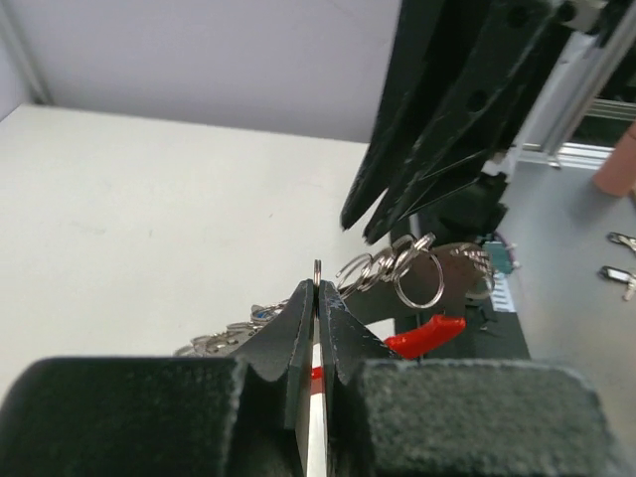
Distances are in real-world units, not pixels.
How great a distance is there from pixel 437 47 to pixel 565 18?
50 millimetres

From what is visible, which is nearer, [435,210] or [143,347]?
[143,347]

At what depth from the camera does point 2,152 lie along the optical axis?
0.647 m

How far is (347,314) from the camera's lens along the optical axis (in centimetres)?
10.7

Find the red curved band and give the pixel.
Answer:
(424,336)

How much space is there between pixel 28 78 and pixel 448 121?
88.6 cm

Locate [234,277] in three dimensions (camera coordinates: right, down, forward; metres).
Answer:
(-0.114, 0.043, 0.514)

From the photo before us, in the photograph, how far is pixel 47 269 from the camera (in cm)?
49.8

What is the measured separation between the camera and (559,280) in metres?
0.557

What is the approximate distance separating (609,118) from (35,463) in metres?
2.832

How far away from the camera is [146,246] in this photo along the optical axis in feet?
1.763

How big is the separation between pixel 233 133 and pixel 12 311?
1.477ft

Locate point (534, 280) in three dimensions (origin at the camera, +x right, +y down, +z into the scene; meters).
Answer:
(0.306, 0.052, 0.554)

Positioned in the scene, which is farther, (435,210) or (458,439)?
(435,210)

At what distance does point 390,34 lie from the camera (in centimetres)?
65.2

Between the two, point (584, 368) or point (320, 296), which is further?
point (584, 368)

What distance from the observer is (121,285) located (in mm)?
492

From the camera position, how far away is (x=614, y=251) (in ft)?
1.982
